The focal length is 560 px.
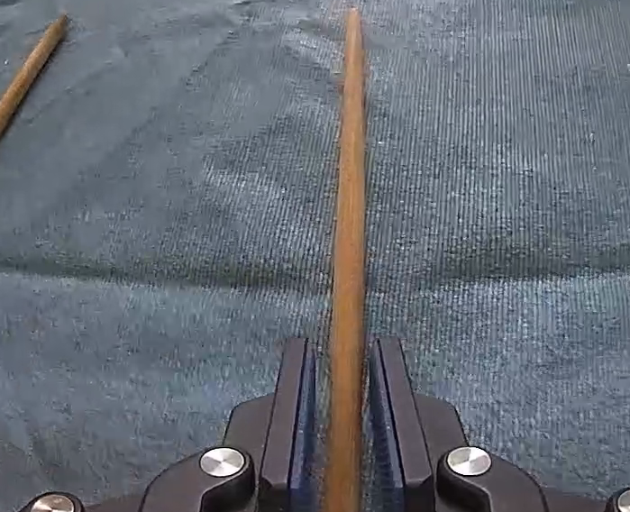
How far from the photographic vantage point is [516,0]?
0.553ft

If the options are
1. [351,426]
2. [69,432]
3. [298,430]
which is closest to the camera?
[298,430]

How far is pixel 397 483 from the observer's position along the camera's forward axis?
7.9 cm

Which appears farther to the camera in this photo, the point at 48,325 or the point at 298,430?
the point at 48,325

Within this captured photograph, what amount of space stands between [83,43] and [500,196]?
174mm

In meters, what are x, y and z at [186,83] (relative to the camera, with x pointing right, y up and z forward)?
(-0.045, 0.059, 0.181)

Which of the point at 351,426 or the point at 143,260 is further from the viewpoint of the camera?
the point at 143,260

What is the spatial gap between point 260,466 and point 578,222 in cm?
10.2

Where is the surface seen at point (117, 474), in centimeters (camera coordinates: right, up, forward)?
(-5.2, -5.8, 13.2)

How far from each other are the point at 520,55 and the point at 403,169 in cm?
5.7

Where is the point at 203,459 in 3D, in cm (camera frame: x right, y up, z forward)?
(-1.8, -3.2, 8.3)

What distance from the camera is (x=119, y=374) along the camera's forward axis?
0.471ft

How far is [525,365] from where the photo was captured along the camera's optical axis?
12.3 centimetres

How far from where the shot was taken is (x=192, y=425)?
0.439ft

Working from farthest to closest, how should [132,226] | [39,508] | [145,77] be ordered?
1. [145,77]
2. [132,226]
3. [39,508]

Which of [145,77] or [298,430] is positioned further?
[145,77]

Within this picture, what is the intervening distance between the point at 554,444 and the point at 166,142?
0.468 feet

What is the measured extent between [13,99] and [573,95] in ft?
0.683

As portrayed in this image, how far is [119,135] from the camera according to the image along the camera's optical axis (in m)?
0.178

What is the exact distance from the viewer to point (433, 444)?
0.089 m

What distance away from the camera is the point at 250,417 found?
3.84 inches

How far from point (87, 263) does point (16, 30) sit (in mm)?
145

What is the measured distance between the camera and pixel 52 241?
0.546 ft
